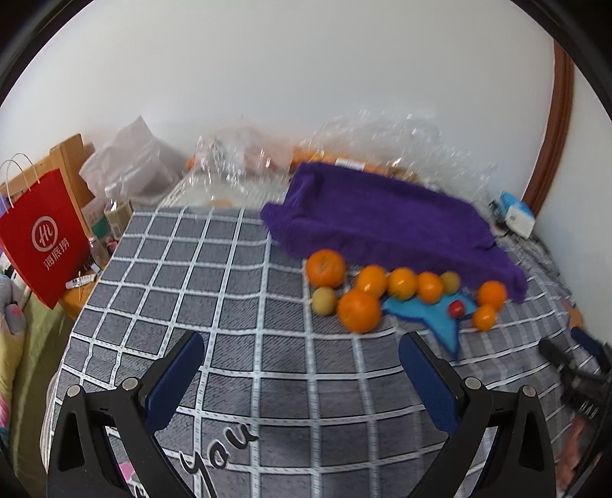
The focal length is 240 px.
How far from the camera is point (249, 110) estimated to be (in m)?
0.44

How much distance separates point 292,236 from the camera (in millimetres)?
259

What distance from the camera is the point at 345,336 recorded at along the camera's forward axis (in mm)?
194

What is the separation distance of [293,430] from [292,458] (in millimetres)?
22

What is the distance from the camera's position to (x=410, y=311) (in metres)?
0.21

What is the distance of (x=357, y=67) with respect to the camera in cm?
35.8

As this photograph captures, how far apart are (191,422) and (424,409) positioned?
0.582 feet

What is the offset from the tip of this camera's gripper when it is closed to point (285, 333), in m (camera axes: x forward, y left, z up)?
(0.063, 0.014, -0.023)

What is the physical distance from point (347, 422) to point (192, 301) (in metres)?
0.18

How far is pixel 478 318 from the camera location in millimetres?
195

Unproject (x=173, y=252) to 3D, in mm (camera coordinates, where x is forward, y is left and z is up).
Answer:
(260, 159, 17)

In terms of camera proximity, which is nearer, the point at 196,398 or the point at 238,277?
the point at 196,398

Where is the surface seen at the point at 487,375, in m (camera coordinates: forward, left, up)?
(0.153, -0.176, -0.105)

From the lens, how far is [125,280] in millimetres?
225

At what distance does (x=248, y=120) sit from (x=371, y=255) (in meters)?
0.43

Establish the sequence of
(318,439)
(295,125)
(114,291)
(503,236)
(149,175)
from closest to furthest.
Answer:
(318,439) < (114,291) < (503,236) < (149,175) < (295,125)

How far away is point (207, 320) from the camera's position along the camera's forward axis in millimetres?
201

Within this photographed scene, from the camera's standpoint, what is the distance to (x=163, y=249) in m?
0.26

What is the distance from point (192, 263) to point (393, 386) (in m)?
0.24

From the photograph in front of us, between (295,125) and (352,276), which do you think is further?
(295,125)

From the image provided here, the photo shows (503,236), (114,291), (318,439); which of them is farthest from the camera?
(503,236)

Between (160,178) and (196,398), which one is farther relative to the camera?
(160,178)

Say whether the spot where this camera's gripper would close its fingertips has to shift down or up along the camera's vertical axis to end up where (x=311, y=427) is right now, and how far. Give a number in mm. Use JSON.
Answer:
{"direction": "down", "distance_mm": 79}

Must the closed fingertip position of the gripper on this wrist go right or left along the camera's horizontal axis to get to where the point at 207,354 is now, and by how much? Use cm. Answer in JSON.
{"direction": "left", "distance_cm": 7.9}

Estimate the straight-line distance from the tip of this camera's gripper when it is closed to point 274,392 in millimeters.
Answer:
67

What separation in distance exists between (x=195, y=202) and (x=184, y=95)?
354mm

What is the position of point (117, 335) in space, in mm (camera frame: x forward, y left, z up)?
(174, 185, -70)
